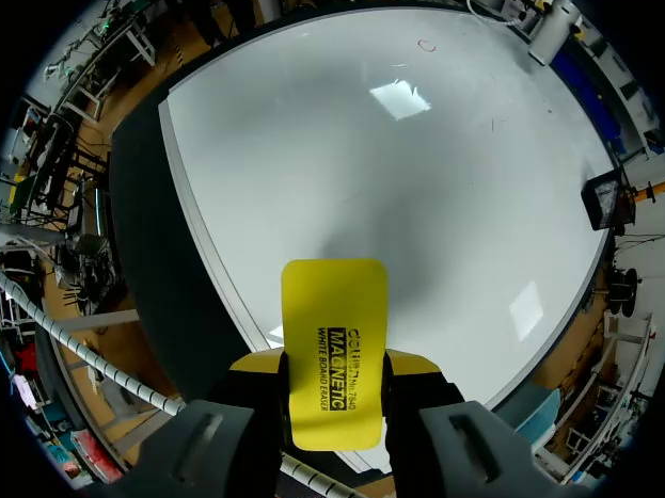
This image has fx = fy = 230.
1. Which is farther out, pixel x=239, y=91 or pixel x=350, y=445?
pixel x=239, y=91
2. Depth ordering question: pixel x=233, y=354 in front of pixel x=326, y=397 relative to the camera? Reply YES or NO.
NO.
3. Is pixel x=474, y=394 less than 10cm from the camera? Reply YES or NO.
NO.
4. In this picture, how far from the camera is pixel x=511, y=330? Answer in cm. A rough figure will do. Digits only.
16
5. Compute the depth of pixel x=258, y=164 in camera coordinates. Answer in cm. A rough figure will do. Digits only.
19
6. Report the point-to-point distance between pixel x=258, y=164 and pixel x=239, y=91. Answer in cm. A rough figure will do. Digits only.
12
